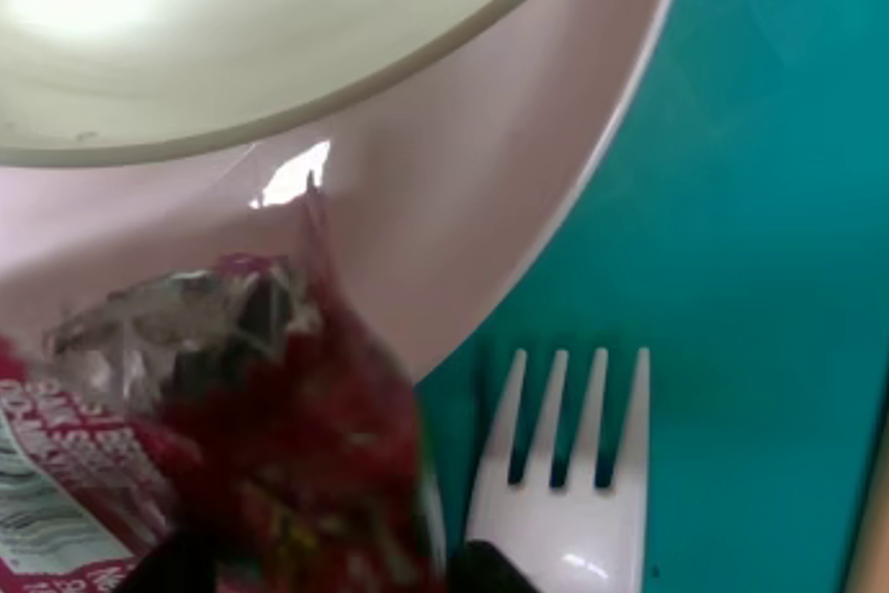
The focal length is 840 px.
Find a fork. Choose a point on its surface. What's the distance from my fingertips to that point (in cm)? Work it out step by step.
Where the fingertips would meet: pixel (324, 577), depth ≈ 9.5 cm
Fork: pixel (568, 532), depth ≈ 11.7 cm
Forward = object depth - fingertip depth = 11.7 - 9.5 = 2.2 cm
Right of the fingertips ≈ 3.4 cm
Down from the fingertips ≈ 0.1 cm
Straight-line distance = √(forward² + right² + down²) = √(2.2² + 3.4² + 0.1²) = 4.1 cm
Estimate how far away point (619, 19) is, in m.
0.093
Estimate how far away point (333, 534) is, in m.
0.082
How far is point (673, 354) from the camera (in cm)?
11.8
